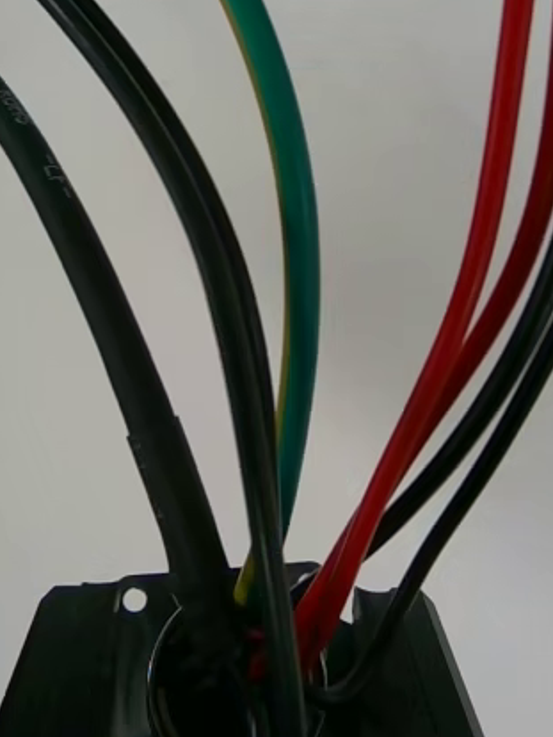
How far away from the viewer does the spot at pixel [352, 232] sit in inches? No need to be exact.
12
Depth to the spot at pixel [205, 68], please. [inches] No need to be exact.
14
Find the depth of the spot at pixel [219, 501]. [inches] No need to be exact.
13
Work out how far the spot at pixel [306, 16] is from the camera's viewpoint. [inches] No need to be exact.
13
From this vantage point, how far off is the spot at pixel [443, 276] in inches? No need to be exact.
12
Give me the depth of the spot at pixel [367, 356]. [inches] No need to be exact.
12
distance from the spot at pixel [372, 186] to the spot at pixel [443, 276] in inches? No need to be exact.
2
